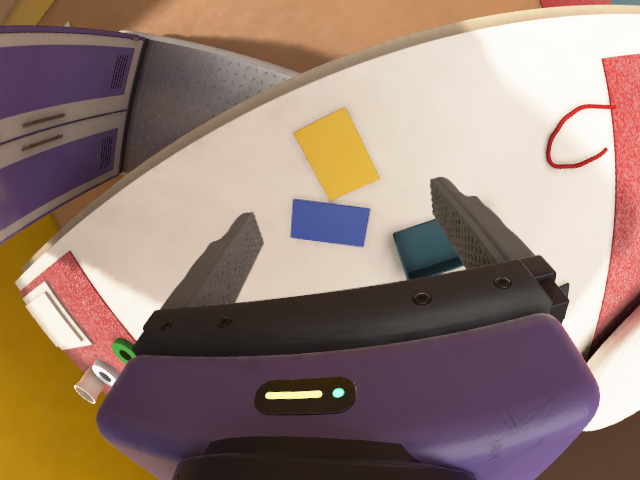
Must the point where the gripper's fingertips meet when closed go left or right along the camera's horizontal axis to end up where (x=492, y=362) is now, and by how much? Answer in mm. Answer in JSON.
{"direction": "right", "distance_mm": 17}

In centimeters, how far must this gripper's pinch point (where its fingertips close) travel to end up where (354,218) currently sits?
17.2

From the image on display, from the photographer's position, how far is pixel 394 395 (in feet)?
0.149

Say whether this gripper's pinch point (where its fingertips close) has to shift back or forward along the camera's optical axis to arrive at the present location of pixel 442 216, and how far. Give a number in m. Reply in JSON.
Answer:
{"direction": "back", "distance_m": 0.031}

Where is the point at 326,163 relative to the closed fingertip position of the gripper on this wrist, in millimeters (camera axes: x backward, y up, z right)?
(-143, 68, -7)

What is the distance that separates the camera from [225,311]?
3.14 inches

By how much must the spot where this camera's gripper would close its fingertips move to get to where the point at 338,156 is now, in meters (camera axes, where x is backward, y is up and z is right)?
(-0.138, 0.075, 0.006)

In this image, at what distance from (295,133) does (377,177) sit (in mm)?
103

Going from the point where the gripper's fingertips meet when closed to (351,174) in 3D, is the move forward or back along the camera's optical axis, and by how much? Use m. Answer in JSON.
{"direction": "forward", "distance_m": 0.146}

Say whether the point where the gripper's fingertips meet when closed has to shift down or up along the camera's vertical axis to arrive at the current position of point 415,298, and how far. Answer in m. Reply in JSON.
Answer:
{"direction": "down", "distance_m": 0.031}

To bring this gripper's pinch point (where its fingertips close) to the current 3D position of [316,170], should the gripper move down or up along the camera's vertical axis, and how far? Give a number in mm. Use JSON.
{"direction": "up", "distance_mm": 61}

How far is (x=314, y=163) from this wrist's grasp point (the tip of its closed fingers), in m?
0.160

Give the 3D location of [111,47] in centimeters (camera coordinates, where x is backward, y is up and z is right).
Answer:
(-55.7, 51.9, -56.2)

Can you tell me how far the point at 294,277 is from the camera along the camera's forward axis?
40.5 cm

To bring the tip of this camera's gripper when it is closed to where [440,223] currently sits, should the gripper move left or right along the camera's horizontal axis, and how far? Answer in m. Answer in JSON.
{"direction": "right", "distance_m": 0.054}

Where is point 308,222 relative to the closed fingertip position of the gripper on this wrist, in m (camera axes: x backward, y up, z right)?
(-0.178, 0.004, -0.028)

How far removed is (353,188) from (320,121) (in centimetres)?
8.4

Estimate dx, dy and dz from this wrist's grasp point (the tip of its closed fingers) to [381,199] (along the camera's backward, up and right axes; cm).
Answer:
(-15.9, 3.0, 5.7)

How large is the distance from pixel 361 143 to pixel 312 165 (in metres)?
0.060

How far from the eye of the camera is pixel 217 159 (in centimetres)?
33.8
